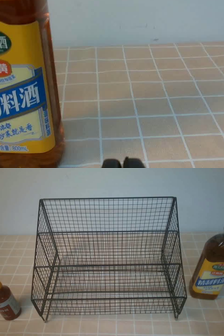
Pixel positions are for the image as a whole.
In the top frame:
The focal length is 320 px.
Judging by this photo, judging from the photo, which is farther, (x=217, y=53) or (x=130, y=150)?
(x=217, y=53)

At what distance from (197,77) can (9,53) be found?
322mm

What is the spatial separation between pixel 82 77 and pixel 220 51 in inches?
9.87

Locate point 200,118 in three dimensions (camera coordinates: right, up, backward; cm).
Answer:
(11.2, -4.4, -40.3)

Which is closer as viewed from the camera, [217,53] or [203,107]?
[203,107]

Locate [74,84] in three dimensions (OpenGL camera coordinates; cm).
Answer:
(-5.7, -0.1, -48.5)

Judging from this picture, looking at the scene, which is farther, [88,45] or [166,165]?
[88,45]

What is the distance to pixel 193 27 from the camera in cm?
59.9

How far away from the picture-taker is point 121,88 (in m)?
0.47

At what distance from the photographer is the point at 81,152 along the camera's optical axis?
35.6 cm

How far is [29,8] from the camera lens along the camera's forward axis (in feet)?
0.77

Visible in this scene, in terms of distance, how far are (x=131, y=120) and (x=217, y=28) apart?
30.3 cm

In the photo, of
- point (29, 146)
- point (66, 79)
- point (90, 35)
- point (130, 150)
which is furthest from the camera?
point (90, 35)

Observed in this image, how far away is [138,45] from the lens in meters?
0.60

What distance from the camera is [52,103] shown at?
11.46 inches

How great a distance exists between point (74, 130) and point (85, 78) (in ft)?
0.42

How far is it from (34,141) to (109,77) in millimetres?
226

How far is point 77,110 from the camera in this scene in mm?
426

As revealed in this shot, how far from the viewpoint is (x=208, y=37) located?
613 mm

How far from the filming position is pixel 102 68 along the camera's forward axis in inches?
20.67

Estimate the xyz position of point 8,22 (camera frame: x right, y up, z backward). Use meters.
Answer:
(-0.074, 0.044, -0.233)

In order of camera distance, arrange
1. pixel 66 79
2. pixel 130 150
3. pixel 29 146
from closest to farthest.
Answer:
pixel 29 146 < pixel 130 150 < pixel 66 79

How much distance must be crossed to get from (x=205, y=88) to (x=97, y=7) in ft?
0.77
